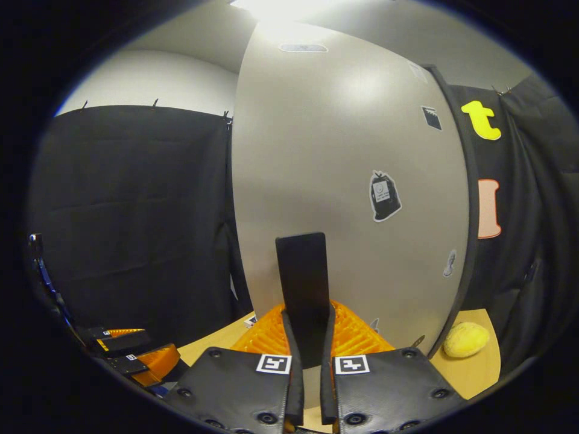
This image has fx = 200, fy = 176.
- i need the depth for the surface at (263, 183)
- About 0.144 m from the camera.
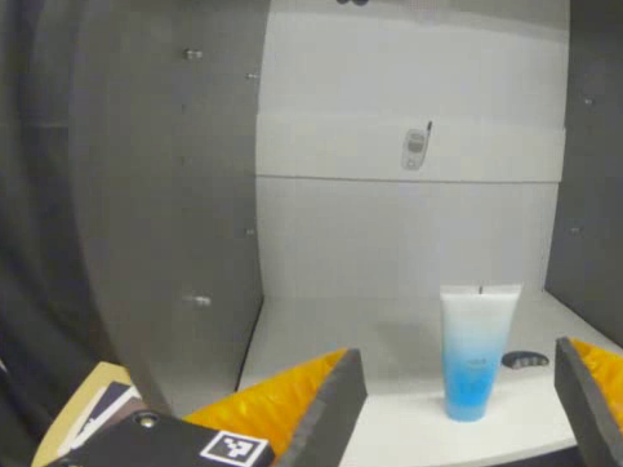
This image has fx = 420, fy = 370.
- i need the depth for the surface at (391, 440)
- About 0.276 m from the camera.
